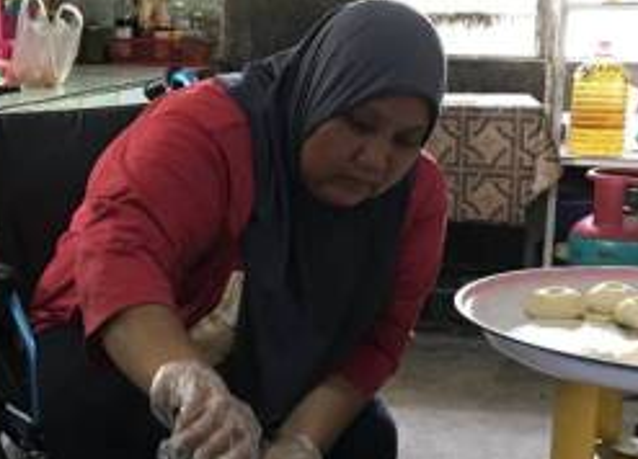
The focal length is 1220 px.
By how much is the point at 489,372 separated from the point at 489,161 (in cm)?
64

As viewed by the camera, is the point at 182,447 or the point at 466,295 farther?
the point at 466,295

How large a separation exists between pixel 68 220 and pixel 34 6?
1578mm

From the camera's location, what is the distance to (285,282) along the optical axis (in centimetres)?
163

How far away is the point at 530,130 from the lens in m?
3.75

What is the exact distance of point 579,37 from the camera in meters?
4.49

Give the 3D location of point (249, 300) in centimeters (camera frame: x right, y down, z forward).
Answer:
(-9, 10, 164)

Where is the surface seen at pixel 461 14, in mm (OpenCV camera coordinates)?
(494, -756, 4461)

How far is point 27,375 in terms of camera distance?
1825 mm

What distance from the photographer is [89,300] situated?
1.41 meters

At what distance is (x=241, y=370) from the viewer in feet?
5.49

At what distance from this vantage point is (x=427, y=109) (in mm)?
1523

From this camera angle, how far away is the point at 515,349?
52.5 inches

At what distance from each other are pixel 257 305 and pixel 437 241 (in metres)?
0.30

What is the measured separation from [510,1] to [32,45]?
6.17 feet

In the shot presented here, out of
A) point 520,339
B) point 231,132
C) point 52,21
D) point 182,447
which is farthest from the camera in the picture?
point 52,21

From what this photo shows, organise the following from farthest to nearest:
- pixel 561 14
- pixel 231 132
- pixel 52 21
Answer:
pixel 561 14 → pixel 52 21 → pixel 231 132

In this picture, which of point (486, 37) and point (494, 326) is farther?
point (486, 37)

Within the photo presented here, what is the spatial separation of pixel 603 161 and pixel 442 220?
2.31 meters

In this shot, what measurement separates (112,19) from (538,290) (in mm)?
3161

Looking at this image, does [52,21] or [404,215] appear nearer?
[404,215]

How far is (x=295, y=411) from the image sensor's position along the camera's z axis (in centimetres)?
160

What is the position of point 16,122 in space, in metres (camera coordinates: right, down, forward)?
(-0.48, -0.17, 1.92)
